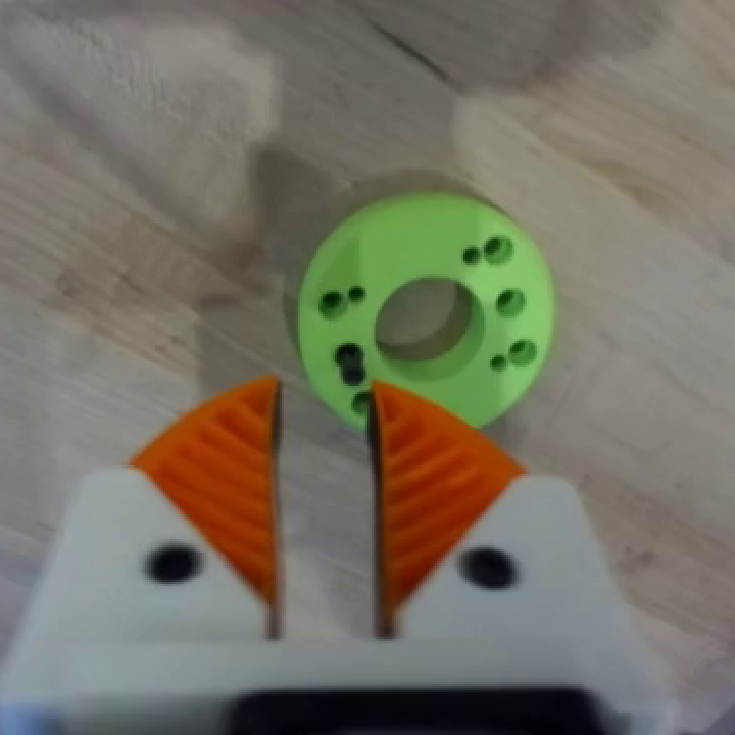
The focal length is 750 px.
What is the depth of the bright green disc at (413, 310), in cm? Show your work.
Actual size ≈ 8.8 cm
Edges: (299, 310), (554, 310)
Apparent size = 554 − 299 = 255 px
Distance from the camera = focal length × actual size / apparent size = 750 × 8.8 / 255 = 25.9 cm
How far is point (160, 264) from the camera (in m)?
0.259
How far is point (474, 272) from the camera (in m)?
0.249
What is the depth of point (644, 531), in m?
0.329
